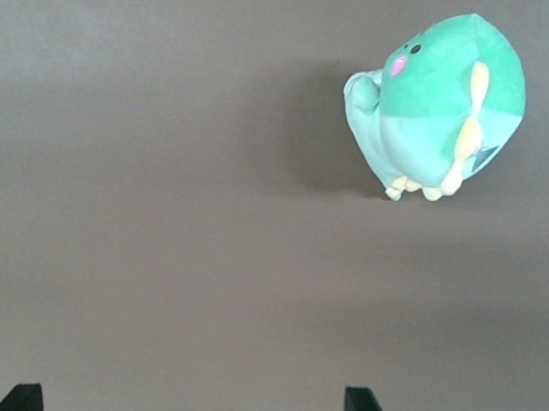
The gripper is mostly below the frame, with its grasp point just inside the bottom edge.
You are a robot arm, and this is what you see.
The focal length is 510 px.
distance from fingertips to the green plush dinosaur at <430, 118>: 28 cm
